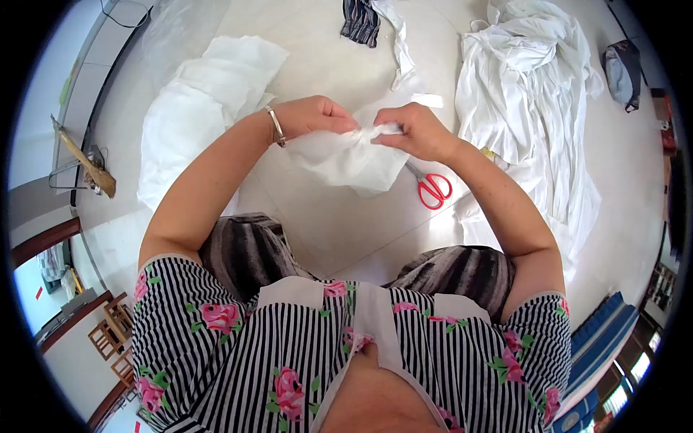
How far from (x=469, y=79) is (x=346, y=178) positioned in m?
0.504

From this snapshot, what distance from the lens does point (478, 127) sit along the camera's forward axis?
0.520m

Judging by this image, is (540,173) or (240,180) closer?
(240,180)

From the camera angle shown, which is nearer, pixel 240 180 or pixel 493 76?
pixel 240 180

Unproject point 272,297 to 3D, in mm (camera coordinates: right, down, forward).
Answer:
(-84, 104, 225)

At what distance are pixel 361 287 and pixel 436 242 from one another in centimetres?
44.0

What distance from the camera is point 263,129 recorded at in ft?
0.871

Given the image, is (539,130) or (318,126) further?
(539,130)

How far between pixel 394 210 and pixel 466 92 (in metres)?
0.416

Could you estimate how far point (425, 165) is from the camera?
1.947 ft

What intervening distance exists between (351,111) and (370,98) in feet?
0.219

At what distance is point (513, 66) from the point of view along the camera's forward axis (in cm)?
41.8

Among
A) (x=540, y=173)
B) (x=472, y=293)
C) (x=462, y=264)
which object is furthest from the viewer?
(x=540, y=173)

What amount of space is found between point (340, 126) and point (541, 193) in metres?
0.737

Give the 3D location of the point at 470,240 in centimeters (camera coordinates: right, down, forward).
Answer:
(37.0, 10.6, 58.8)

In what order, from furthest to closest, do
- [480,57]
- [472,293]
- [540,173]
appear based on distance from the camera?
[540,173]
[480,57]
[472,293]

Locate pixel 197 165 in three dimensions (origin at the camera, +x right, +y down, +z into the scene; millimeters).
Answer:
(-199, -53, 243)

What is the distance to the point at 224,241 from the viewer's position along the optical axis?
276 mm

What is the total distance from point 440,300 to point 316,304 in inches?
5.71

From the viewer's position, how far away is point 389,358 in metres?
0.181

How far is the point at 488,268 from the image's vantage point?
24.3 centimetres

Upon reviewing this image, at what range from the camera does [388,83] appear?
0.550m

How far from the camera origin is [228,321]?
172 millimetres
